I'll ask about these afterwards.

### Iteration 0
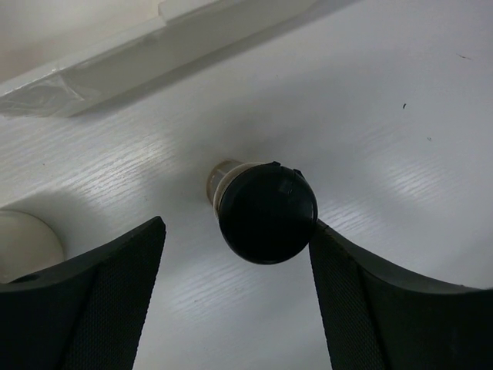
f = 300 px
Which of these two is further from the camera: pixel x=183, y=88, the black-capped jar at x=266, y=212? Pixel x=183, y=88.
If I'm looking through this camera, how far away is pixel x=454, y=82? 24.5 centimetres.
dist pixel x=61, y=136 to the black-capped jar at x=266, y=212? 15.6 centimetres.

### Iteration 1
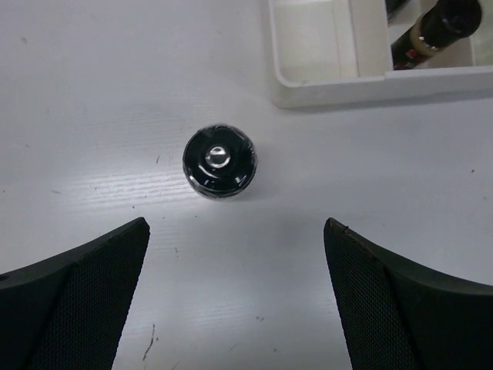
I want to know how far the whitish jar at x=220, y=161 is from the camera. 22.2 centimetres.
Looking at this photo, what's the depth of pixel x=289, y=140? 34.7 centimetres.
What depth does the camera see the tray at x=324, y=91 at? 28.6 centimetres.
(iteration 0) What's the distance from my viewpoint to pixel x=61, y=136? 19.5 centimetres.
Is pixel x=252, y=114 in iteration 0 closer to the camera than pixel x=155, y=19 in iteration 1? Yep.
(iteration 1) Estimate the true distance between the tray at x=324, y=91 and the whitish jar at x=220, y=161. 13.3 centimetres.
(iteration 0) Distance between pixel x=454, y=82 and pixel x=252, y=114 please 17.1 centimetres.
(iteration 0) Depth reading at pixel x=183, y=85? 20.6 centimetres.
